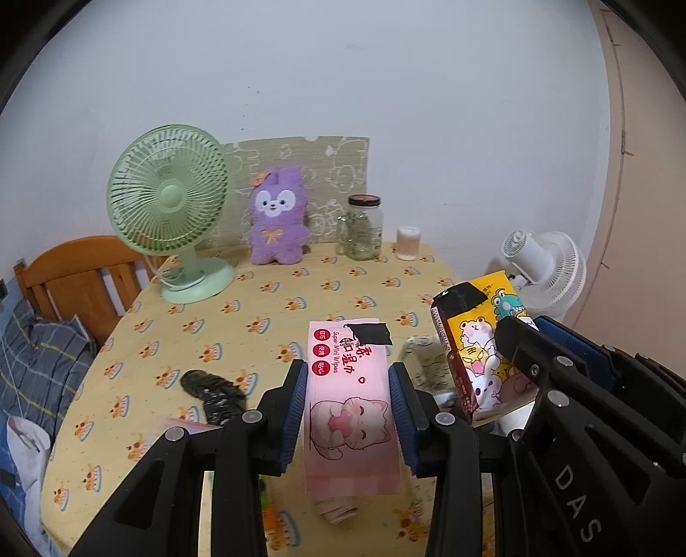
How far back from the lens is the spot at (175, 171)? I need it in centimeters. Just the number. 29.7
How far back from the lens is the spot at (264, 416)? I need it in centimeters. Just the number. 7.5
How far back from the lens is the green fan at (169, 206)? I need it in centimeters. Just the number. 31.0
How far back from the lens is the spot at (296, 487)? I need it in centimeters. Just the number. 19.4
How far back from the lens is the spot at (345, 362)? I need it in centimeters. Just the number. 12.2
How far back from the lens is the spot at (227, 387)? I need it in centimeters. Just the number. 25.6
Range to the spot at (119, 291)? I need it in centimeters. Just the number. 60.6
